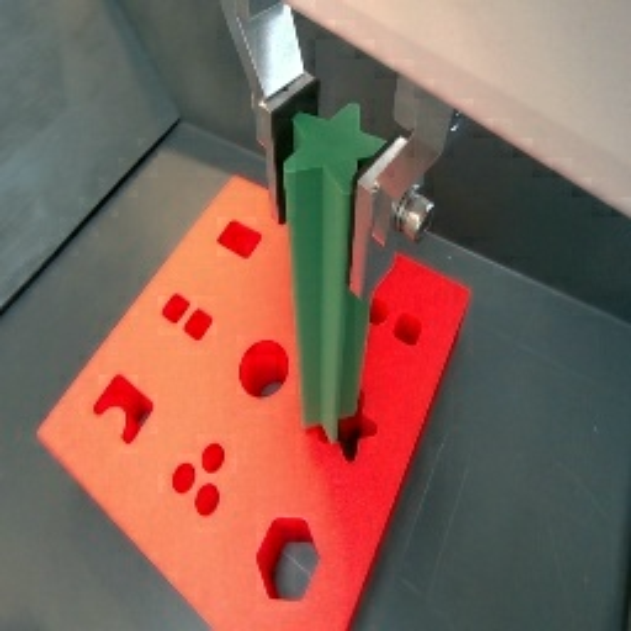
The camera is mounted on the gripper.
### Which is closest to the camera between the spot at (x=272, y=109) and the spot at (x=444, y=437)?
The spot at (x=272, y=109).

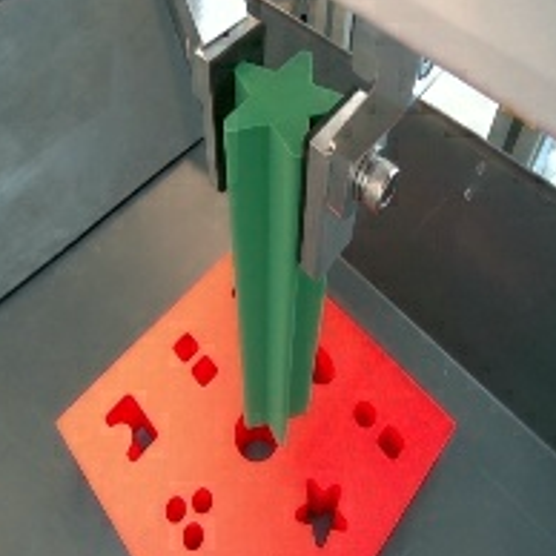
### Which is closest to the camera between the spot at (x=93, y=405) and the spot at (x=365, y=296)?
The spot at (x=93, y=405).

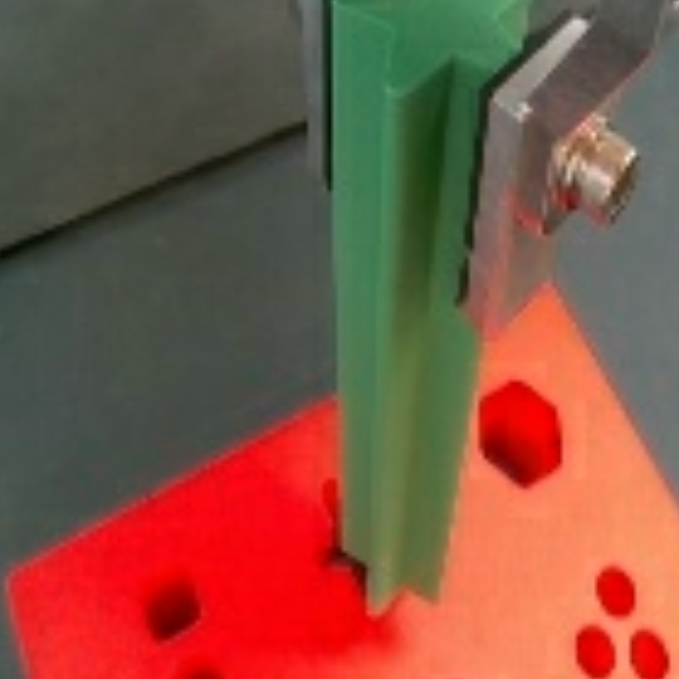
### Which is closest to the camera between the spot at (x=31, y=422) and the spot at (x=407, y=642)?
The spot at (x=407, y=642).

